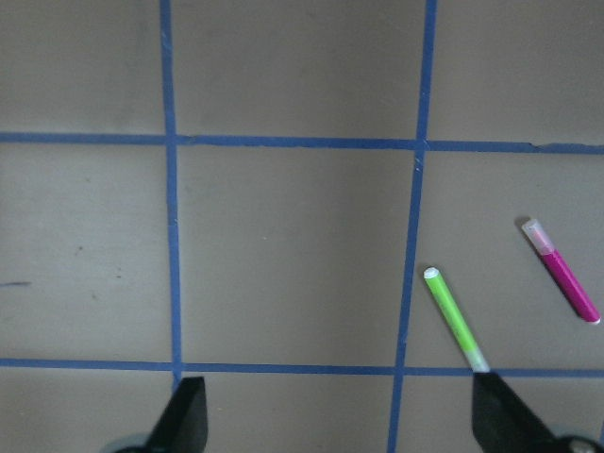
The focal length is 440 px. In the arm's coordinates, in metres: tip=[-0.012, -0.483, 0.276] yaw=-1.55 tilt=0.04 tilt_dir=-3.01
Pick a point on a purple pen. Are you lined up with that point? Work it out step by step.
Purple pen: pixel (552, 259)
Where the gripper would land: (314, 240)
Gap right in the picture ~ 0.236 m
Gap up in the picture ~ -0.023 m
Picture right, in the arm's axes = (cos(yaw), sin(yaw)) = (cos(-1.55), sin(-1.55)) = (0.021, -1.000)
Picture up, in the arm's axes = (-sin(yaw), cos(yaw)) = (1.000, 0.021)
Move = gap right * picture right + gap up * picture up = 0.236 * (0.021, -1.000) + (-0.023) * (1.000, 0.021) = (-0.018, -0.236) m
Target = tip + move = (-0.012, -0.483) + (-0.018, -0.236) = (-0.030, -0.719) m
Distance to move = sqrt((-0.018)**2 + (-0.236)**2) = 0.237 m
Lined up (within 0.02 m)? 0.237 >= 0.02, so no
